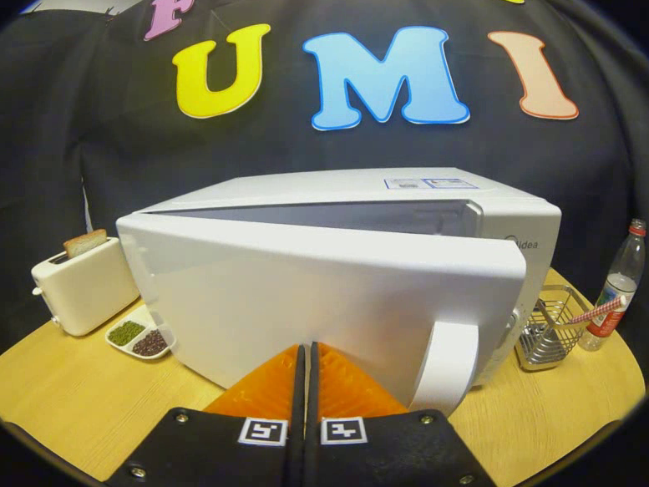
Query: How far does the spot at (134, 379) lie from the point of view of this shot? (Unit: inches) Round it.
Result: 11
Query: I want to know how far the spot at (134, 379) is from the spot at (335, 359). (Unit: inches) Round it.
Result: 14
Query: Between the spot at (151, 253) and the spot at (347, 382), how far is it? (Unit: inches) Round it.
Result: 7
